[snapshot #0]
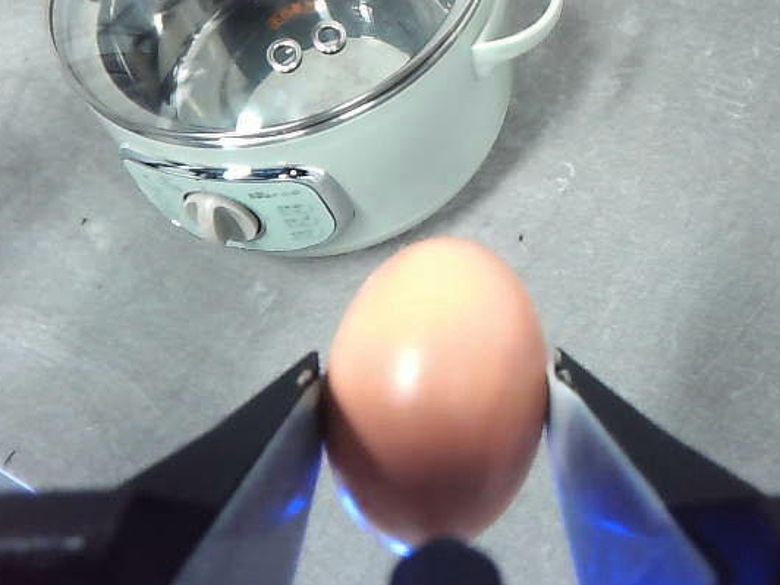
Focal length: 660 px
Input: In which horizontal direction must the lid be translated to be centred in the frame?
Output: right
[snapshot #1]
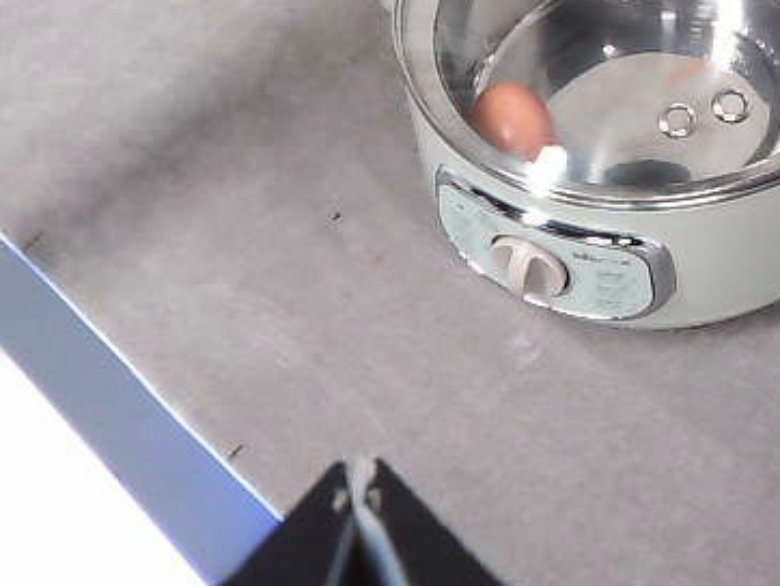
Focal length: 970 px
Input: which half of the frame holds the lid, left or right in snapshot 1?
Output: right
